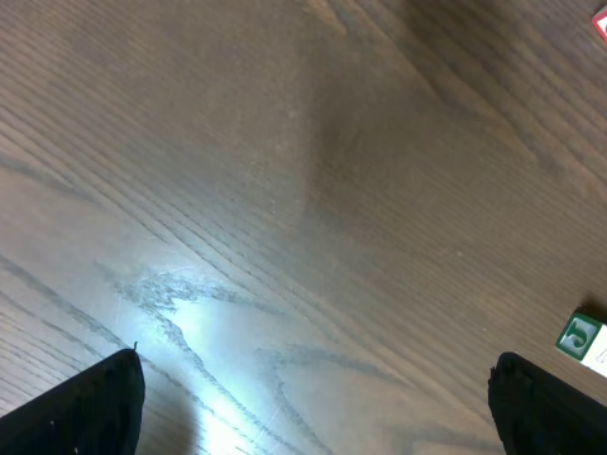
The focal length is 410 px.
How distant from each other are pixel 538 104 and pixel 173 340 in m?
0.30

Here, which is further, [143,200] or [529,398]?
[143,200]

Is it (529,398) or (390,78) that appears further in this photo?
(390,78)

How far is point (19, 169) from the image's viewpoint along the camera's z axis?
26.7 centimetres

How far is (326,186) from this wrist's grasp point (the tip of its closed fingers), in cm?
19.2

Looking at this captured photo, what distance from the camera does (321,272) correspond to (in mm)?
280

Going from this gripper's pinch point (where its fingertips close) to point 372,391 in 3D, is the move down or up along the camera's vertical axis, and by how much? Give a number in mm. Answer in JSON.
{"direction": "down", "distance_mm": 82}

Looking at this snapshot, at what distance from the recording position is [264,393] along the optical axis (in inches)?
11.21

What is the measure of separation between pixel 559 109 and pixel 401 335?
194 millimetres

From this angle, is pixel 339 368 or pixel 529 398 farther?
pixel 339 368

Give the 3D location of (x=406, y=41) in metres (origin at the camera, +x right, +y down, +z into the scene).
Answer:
(0.069, -0.125, 0.272)

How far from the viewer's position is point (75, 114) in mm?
266

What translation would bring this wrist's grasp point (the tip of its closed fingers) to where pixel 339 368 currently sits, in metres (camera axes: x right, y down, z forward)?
(0.023, 0.065, 0.190)

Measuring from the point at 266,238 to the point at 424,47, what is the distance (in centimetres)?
16.7

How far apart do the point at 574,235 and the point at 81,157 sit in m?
0.34

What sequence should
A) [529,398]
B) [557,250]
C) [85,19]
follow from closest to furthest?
[529,398], [85,19], [557,250]

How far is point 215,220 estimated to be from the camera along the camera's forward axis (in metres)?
0.28

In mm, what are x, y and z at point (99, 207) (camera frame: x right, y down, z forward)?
(-132, -13, 271)

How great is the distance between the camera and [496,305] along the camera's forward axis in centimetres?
28.7

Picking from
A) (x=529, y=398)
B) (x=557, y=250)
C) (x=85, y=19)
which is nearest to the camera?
(x=529, y=398)

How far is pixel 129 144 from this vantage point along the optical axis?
0.882 feet

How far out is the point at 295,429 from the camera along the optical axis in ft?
0.94

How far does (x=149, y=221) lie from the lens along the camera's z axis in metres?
0.27

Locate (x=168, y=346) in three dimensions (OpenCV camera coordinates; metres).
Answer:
(-0.090, 0.080, 0.279)

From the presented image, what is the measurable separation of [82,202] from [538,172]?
30.9cm

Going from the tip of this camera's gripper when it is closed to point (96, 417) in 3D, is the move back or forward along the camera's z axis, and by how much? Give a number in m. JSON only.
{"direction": "back", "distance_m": 0.017}

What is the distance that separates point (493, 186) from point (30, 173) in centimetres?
30.8
